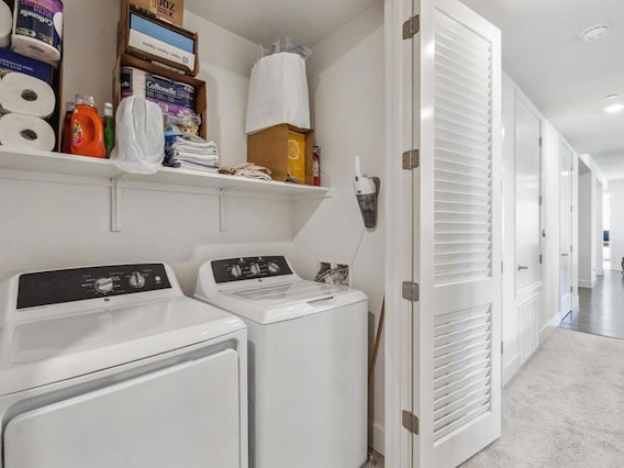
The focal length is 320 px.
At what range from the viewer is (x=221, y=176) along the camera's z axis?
1572 millimetres

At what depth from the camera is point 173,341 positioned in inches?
38.2

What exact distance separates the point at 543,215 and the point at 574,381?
1694 millimetres

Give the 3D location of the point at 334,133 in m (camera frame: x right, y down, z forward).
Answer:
(0.14, -0.65, 2.05)

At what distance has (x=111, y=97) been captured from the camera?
156 cm

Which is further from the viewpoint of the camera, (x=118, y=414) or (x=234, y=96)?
(x=234, y=96)

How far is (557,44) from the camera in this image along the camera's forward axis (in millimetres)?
2299

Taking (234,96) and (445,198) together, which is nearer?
(445,198)

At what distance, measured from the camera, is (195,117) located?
5.33 ft

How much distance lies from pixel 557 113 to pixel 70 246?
4.64m

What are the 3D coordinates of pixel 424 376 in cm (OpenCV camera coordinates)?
(51, 65, 149)

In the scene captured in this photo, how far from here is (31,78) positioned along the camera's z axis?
1090mm

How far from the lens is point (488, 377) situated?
73.2 inches

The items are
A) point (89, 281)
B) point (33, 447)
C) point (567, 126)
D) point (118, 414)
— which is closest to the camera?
point (33, 447)

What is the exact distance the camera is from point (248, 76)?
2112mm

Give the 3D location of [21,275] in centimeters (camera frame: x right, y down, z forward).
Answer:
(-112, 16, 116)

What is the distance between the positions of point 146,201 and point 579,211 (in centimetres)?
769

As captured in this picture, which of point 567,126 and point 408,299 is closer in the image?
point 408,299

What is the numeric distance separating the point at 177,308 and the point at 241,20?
174 centimetres

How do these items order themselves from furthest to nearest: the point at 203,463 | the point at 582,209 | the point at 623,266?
the point at 623,266 → the point at 582,209 → the point at 203,463

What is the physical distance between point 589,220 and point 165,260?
7.72m

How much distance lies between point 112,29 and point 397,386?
89.9 inches

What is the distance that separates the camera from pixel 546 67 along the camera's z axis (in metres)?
2.63
